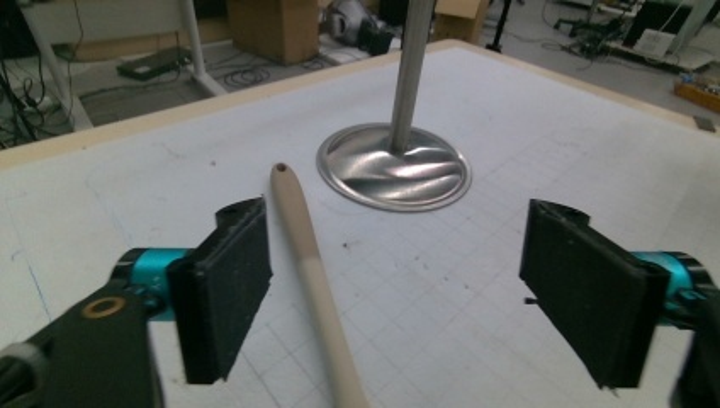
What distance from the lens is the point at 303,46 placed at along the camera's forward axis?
2.25 m

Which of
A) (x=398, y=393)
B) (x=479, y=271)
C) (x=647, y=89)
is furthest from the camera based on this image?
(x=647, y=89)

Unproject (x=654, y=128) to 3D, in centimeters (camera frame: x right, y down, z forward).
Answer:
(38.3, -9.9, 47.6)

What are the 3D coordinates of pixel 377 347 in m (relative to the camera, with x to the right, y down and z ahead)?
(0.010, 0.082, 0.211)

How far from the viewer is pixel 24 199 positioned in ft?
0.92

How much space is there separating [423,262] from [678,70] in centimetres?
374.8

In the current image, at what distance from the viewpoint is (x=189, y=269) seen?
0.07 metres

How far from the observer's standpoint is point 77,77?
1.89 m

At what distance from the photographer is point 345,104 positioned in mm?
453

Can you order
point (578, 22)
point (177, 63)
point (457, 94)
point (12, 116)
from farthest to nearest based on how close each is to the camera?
1. point (578, 22)
2. point (177, 63)
3. point (12, 116)
4. point (457, 94)

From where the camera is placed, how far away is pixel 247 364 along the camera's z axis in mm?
198

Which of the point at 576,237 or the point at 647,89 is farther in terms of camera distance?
the point at 647,89

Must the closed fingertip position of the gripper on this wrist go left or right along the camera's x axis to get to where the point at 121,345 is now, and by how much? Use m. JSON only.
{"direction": "left", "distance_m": 0.044}

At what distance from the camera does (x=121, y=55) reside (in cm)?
211.6

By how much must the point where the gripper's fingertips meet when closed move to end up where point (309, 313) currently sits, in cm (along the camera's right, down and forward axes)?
(-4.0, 5.9, 11.1)

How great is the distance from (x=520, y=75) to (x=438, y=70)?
134 millimetres

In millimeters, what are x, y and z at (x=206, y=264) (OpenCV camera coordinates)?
(-28, 11, 68)

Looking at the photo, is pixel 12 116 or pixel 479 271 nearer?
pixel 479 271

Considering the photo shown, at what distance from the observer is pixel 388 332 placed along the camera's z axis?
21.9 cm

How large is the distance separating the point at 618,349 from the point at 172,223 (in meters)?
0.28

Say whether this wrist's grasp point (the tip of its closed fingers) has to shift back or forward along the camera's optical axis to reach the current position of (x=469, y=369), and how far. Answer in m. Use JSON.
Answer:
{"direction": "forward", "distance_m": 0.092}

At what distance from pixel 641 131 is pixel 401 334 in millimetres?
445

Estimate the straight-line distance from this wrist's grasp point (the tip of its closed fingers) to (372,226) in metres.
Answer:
0.17

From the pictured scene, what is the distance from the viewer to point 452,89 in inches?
20.42

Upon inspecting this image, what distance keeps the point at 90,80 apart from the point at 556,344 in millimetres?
2334

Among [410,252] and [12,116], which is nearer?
[410,252]

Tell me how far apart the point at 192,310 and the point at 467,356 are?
0.18 meters
